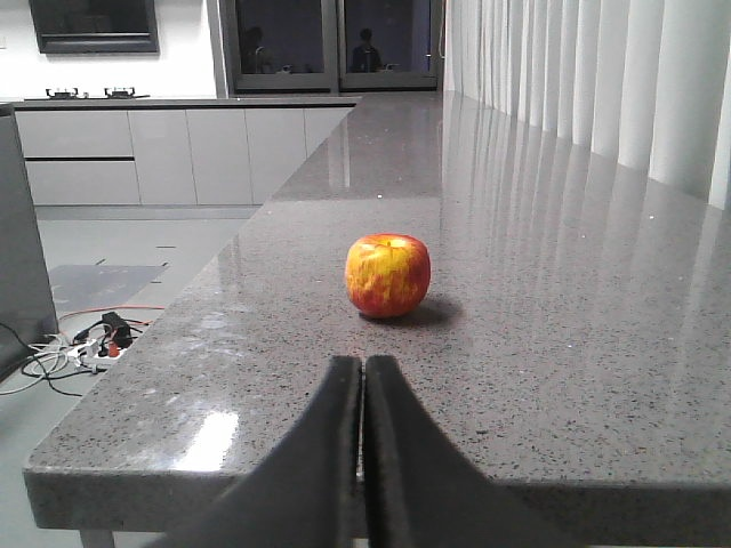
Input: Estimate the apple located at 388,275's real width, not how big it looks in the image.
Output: 7 centimeters.
